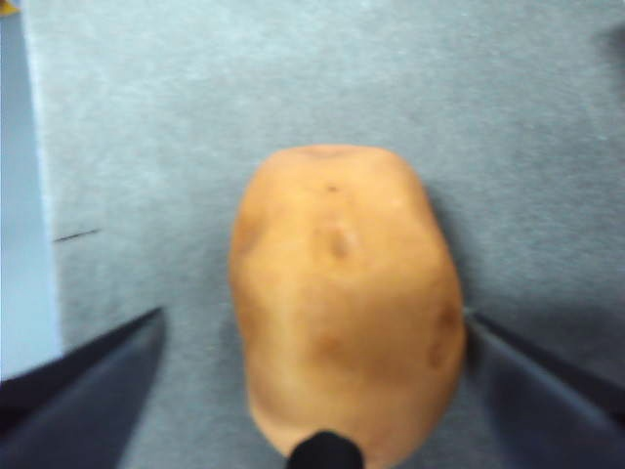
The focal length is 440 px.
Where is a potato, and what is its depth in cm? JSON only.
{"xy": [345, 303], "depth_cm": 9.9}
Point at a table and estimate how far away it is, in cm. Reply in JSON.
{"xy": [293, 78], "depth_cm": 18.6}
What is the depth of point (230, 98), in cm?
18.7
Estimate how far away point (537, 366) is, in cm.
9.8
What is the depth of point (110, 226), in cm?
17.7
